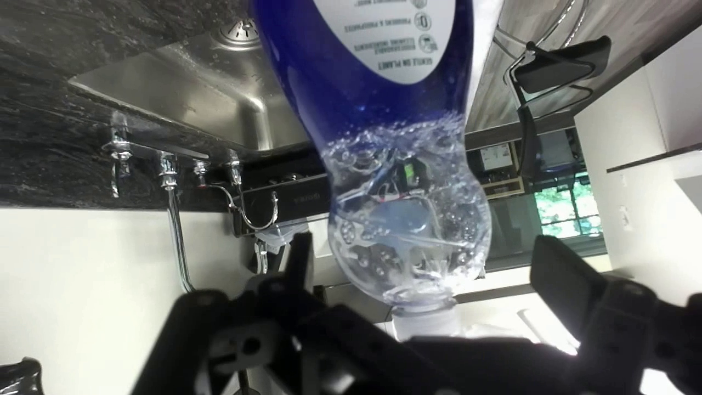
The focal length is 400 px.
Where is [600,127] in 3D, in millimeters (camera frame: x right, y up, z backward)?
(2958, 849, -4778)

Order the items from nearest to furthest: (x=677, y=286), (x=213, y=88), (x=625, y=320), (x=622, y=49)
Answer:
(x=625, y=320) → (x=213, y=88) → (x=622, y=49) → (x=677, y=286)

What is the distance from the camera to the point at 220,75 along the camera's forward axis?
2.497ft

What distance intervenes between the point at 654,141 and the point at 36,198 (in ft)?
15.343

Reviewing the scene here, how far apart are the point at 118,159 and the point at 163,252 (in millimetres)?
222

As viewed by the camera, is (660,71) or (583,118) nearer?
(660,71)

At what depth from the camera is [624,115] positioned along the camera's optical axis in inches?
167.25

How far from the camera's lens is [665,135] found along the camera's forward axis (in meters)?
3.641

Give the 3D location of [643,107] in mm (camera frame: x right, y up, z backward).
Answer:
(2832, 887, -3914)

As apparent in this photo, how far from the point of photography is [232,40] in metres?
0.676

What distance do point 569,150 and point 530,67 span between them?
4479 mm

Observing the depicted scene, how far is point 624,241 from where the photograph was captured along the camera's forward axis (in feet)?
15.267

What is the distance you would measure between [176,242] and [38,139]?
24.2cm

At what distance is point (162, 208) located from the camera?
2.398ft

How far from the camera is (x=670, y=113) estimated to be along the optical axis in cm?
356.0

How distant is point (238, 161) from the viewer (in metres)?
0.907

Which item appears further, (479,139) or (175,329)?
(479,139)

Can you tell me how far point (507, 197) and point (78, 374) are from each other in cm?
647.8

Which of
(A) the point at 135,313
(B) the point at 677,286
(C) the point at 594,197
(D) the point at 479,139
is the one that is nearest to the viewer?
(A) the point at 135,313

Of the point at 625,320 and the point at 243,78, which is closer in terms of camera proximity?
the point at 625,320

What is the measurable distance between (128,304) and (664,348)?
0.690 m

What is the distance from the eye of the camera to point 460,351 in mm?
92

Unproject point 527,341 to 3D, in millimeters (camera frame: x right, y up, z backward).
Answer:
(43, -34, -97)
